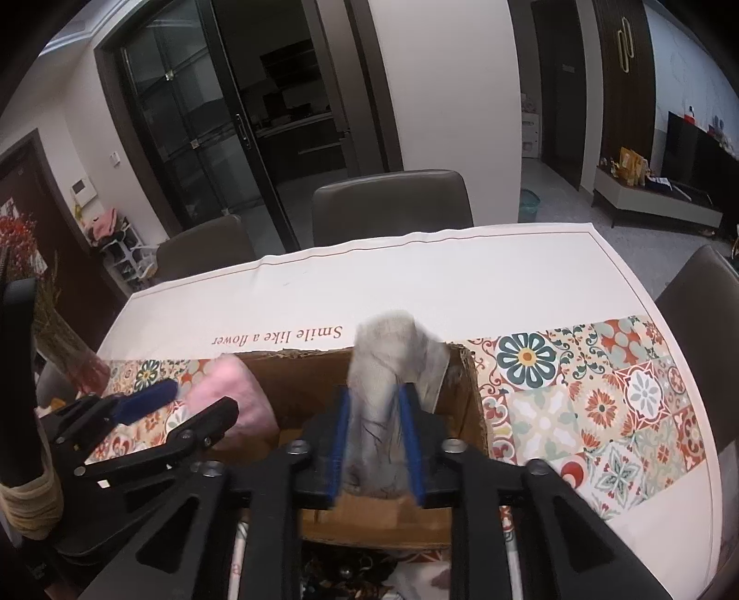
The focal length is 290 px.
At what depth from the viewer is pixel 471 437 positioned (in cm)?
20.4

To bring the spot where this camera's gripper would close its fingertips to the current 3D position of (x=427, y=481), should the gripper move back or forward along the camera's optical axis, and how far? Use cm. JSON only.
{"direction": "back", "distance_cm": 5.7}

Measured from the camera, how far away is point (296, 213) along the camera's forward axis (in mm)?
2495

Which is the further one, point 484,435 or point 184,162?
point 184,162

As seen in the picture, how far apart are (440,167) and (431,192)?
0.79 m

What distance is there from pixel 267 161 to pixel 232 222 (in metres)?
1.01

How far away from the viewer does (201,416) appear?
12.2 centimetres

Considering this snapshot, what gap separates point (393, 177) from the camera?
60.1cm

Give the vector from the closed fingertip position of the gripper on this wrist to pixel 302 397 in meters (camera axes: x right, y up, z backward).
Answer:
(-0.080, -0.051, -0.171)

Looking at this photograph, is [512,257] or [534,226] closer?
[512,257]

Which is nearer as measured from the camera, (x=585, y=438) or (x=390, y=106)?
(x=585, y=438)

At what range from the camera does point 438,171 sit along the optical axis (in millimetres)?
583

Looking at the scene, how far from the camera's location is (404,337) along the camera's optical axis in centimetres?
14.0

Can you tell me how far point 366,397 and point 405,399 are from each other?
0.02 metres

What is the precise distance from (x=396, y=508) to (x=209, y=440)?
0.755 feet

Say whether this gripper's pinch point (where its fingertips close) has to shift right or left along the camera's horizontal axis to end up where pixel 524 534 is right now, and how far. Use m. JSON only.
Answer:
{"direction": "right", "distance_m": 0.042}

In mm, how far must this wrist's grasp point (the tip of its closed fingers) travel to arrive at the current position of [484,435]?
87

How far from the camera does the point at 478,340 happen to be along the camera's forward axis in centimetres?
39.6

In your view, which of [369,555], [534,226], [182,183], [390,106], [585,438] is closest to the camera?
[369,555]

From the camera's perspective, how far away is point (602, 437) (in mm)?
251

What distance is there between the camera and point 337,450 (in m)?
0.08

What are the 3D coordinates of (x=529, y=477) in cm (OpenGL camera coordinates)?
(4.6, -4.8, -6.6)

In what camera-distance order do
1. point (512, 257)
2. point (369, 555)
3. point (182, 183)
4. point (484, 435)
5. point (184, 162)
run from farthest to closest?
point (182, 183) > point (184, 162) > point (512, 257) > point (369, 555) > point (484, 435)

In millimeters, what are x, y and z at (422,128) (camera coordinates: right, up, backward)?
(223, 864, -1076)

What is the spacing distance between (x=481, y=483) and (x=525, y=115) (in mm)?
3764

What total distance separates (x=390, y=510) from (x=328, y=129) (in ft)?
11.40

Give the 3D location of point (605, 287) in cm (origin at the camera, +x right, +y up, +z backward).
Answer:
(43.6, 5.7, -40.2)
